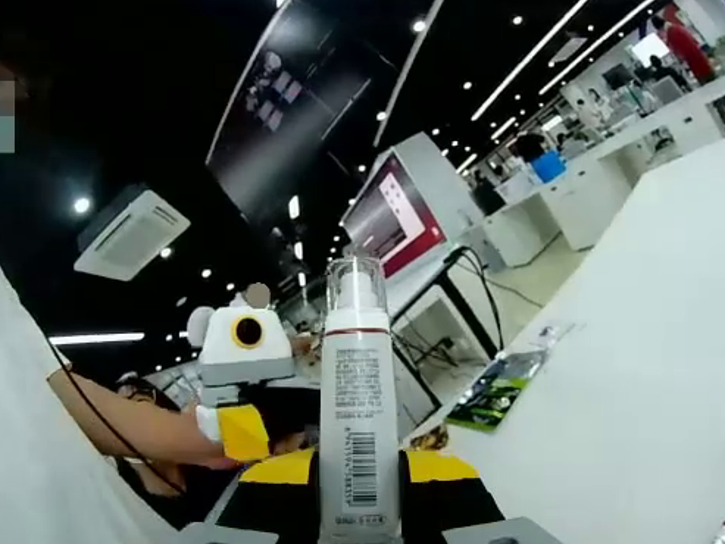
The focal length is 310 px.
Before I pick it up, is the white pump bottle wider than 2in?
no
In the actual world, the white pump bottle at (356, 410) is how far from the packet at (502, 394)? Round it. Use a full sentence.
The real-world distance between the white pump bottle and the packet is approximately 14in.
